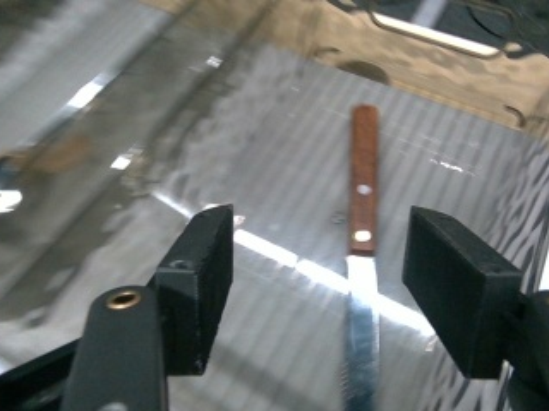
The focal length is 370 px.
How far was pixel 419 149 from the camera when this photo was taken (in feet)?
0.76

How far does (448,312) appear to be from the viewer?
0.269 feet

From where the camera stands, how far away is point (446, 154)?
227mm

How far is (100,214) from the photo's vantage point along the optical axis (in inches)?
8.62

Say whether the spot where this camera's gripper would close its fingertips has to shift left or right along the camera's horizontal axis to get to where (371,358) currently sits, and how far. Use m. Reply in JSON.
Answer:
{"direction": "right", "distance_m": 0.035}

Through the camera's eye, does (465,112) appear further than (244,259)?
Yes

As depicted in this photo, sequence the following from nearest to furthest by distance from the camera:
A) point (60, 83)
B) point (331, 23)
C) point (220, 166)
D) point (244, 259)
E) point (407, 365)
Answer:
1. point (407, 365)
2. point (244, 259)
3. point (220, 166)
4. point (331, 23)
5. point (60, 83)

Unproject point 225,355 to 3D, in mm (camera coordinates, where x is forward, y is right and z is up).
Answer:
(184, -24, -74)

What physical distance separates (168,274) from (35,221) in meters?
0.20

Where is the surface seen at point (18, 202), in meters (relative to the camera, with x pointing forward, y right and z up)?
(0.230, -0.157, 0.002)

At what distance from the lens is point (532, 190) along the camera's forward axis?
159 mm

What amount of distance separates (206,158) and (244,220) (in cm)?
4.7

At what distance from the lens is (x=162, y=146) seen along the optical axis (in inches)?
9.17

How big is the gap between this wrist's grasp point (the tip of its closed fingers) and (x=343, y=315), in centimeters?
9.4

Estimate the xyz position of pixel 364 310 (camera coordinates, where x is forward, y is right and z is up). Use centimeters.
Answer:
(18.8, 4.6, -5.3)

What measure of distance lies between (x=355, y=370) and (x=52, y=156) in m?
0.22

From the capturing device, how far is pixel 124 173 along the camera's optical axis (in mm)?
228

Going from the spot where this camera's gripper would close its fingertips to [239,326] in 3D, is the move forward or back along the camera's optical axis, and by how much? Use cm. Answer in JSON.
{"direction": "forward", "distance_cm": 7.8}

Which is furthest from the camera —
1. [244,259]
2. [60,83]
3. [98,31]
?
[98,31]

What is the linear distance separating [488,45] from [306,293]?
0.592ft

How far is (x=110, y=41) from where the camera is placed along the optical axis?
300 millimetres

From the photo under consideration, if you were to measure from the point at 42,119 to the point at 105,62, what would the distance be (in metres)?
0.06

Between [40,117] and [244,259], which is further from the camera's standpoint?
[40,117]

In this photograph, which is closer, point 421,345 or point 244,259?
point 421,345

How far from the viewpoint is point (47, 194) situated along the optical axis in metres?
0.23

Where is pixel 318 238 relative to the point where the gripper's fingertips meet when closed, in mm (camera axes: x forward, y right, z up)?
(96, 13, -12)

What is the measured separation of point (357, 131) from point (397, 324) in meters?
0.11
